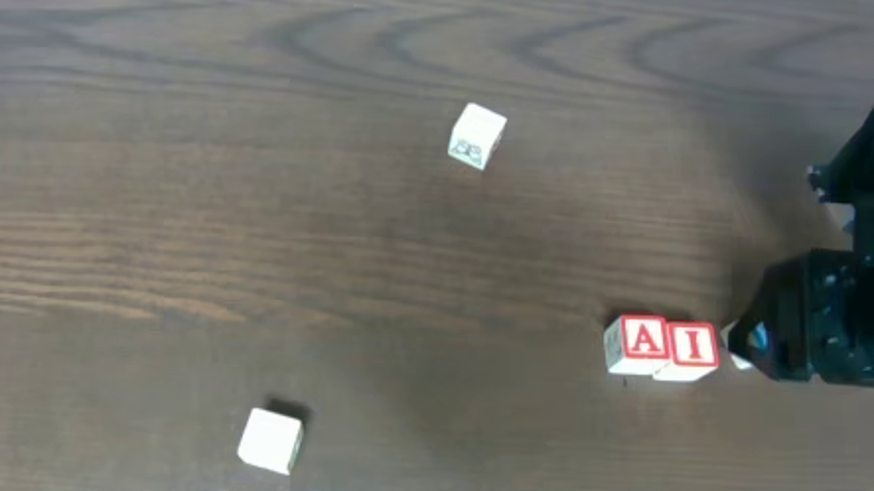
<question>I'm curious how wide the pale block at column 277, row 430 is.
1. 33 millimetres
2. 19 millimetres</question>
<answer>1.</answer>
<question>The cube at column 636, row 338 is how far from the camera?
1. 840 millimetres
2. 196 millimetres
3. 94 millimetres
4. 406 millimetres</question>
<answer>4.</answer>
